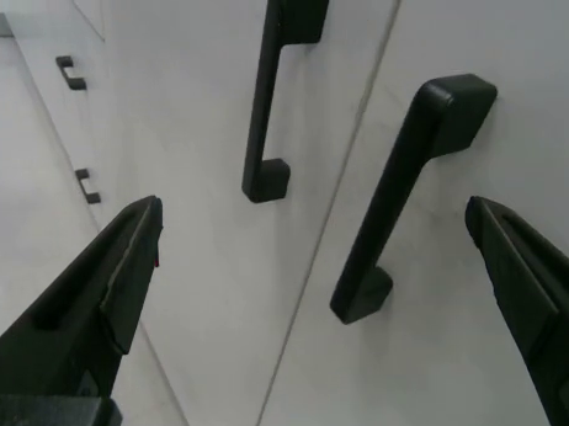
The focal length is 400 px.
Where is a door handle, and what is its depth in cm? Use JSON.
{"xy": [453, 99], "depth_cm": 11.2}
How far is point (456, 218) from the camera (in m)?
0.144
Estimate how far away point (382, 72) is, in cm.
15.8
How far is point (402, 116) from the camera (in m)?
0.154
